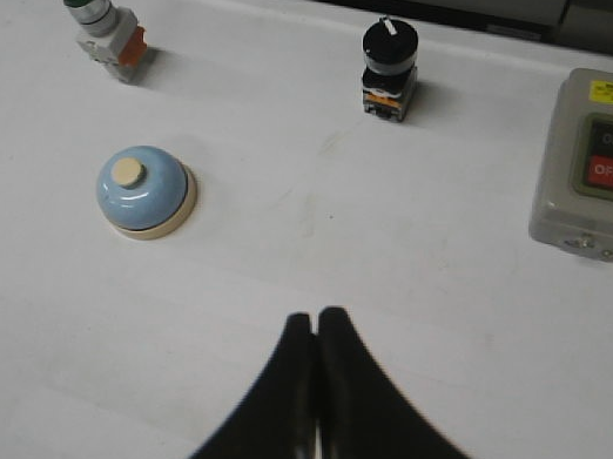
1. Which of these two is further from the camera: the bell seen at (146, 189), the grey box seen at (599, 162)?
the bell
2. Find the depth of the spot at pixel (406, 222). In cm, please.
37.6 centimetres
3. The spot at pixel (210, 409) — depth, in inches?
13.7 inches
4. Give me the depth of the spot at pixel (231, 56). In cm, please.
44.5 centimetres
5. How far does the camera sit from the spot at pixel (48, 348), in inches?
14.6 inches
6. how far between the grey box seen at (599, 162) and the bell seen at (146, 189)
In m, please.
0.269 metres
